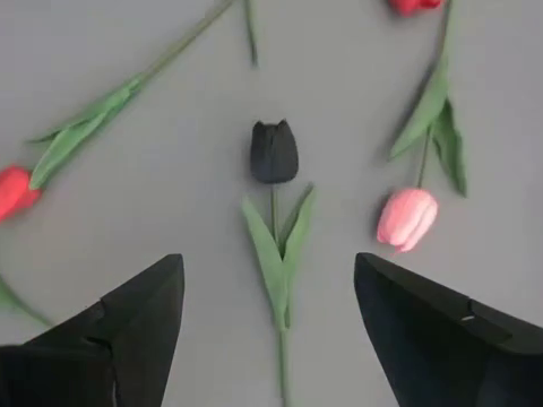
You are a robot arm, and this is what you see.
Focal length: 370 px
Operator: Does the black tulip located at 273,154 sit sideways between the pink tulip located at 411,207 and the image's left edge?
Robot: yes
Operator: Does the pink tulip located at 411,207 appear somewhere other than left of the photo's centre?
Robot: yes
